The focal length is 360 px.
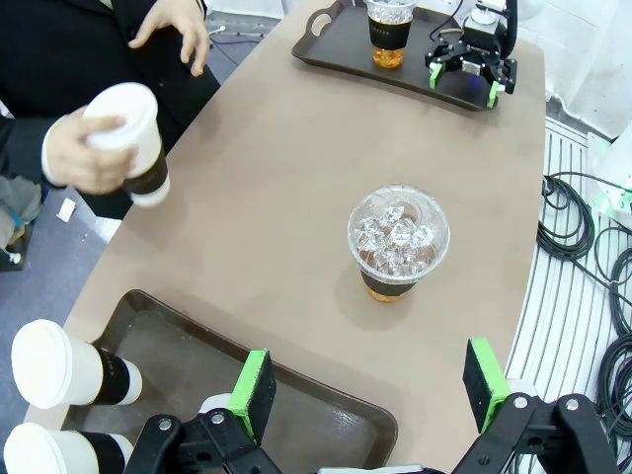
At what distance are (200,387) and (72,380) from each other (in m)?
0.173

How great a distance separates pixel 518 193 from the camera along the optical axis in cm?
48.1

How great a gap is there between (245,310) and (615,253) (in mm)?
732

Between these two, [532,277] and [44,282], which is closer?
[532,277]

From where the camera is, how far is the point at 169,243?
494 millimetres

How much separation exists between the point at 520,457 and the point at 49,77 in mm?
925

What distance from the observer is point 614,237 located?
1.881 feet

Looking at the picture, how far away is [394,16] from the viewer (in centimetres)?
49.7

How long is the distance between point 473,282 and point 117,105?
1.535ft

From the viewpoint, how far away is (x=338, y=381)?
0.401m

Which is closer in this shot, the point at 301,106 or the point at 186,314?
the point at 186,314

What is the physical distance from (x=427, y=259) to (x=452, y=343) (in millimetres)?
168

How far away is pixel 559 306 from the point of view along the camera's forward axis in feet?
1.792

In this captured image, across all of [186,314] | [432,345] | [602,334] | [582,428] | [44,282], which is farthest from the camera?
[44,282]

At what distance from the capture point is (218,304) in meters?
0.451

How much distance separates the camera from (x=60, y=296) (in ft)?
4.641

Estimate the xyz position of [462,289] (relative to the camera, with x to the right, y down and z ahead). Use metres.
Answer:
(0.189, 0.061, 0.432)

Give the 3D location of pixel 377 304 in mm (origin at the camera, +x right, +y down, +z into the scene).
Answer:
(77, 77, 435)

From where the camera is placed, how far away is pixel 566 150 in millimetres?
667

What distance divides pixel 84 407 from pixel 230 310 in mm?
262

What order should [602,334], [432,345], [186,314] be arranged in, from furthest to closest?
[602,334] → [186,314] → [432,345]

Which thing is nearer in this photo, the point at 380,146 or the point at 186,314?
the point at 186,314

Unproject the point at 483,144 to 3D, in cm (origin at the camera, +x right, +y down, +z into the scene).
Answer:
(27.1, -15.8, 52.2)
